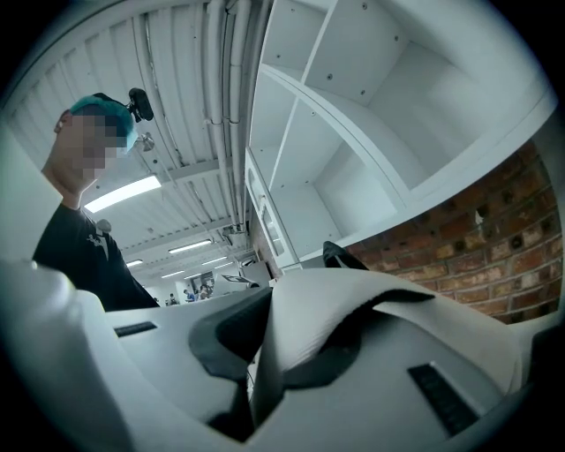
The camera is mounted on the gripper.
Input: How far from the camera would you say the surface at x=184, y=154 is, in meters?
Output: 1.394 m
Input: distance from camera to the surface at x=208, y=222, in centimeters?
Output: 317.1 cm
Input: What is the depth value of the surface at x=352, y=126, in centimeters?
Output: 16.1 cm
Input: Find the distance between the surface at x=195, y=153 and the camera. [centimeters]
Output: 146.3 cm
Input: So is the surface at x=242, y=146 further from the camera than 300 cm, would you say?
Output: No
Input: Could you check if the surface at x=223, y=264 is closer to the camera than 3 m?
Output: No
